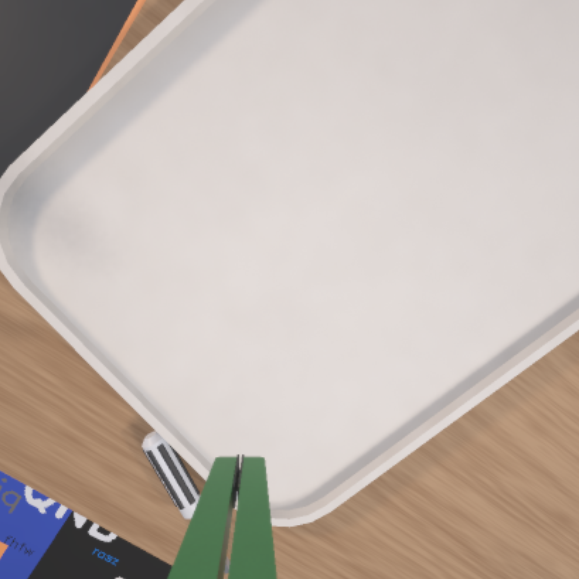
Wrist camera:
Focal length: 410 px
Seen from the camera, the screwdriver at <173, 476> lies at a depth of 0.200 metres.
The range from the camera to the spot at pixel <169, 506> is 0.216 metres.
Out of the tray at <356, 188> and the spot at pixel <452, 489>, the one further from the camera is the spot at pixel <452, 489>.
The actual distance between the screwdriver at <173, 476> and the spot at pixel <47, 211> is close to 0.140 metres.
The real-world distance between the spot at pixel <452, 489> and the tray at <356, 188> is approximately 0.173 metres.
